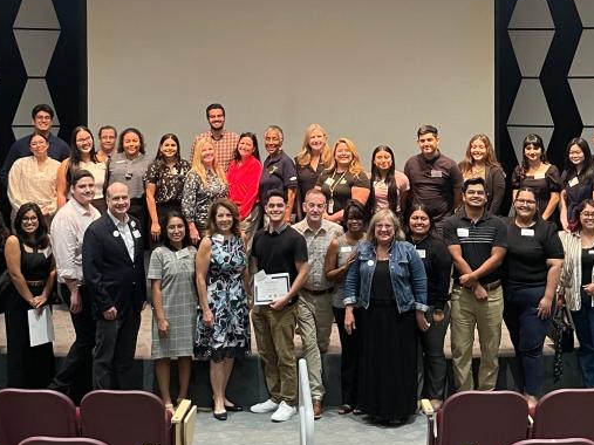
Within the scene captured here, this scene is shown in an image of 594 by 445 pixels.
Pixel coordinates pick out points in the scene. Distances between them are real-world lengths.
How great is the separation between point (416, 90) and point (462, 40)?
71 cm

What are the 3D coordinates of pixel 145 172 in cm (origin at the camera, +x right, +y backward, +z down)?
(-112, -871, -37)

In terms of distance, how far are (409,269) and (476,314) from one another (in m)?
0.51

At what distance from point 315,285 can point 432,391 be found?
3.38 feet

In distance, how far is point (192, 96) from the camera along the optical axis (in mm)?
12350

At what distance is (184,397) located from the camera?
7.73 meters

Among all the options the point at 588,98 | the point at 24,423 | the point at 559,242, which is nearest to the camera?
the point at 24,423

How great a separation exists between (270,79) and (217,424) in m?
5.57

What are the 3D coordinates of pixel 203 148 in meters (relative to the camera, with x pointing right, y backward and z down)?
(-0.68, -8.53, -0.54)

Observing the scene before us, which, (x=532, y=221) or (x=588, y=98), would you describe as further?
(x=588, y=98)

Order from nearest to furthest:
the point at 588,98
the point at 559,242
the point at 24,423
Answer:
the point at 24,423 → the point at 559,242 → the point at 588,98

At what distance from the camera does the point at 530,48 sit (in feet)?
46.1

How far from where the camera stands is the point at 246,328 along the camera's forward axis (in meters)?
7.66

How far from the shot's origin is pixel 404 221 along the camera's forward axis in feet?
29.4

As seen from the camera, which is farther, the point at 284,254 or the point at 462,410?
the point at 284,254

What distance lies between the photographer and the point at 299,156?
926 centimetres

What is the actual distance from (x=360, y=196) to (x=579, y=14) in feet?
20.6

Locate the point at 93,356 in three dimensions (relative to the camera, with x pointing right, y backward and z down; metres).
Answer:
(-1.30, -7.49, 0.85)

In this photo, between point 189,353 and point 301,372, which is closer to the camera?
point 301,372

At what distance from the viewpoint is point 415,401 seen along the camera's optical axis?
7.54 m

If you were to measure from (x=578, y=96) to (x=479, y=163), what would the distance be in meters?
5.47

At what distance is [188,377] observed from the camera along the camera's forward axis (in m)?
7.66

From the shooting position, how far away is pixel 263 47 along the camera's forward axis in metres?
12.4
